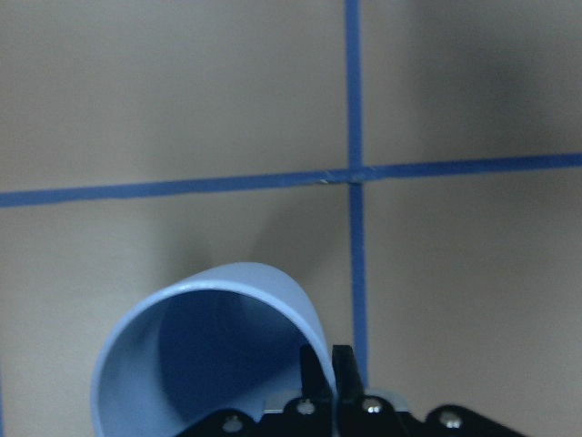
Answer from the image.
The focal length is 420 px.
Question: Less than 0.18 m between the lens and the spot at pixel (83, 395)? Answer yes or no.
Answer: No

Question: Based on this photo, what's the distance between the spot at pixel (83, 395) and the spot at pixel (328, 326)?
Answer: roughly 0.165 m

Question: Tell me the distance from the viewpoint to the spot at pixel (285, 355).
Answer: Somewhere near 0.238 m.

